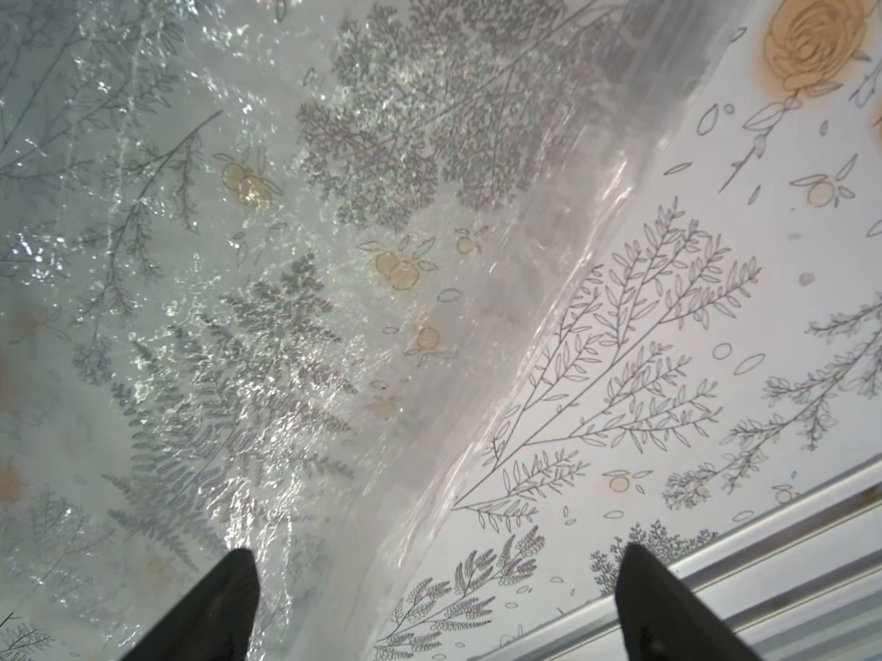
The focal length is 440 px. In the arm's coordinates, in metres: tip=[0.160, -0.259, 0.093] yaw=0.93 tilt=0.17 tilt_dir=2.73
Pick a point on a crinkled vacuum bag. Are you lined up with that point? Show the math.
Crinkled vacuum bag: at (239, 179)
Going straight down, the gripper lands at: (436, 391)
Error right in the image: about -0.069 m
Error up in the image: about 0.074 m
Image right, in the arm's axes = (cos(yaw), sin(yaw)) = (cos(0.93), sin(0.93)) = (0.598, 0.802)
Image up, in the arm's axes = (-sin(yaw), cos(yaw)) = (-0.802, 0.598)
Move = error right * image right + error up * image up = -0.069 * (0.598, 0.802) + 0.074 * (-0.802, 0.598) = (-0.101, -0.011) m
Target = tip + move = (0.160, -0.259) + (-0.101, -0.011) = (0.059, -0.270) m
Distance to move = sqrt((-0.101)^2 + (-0.011)^2) = 0.102 m
Lined up (within 0.02 m)? 0.102 >= 0.02, so no
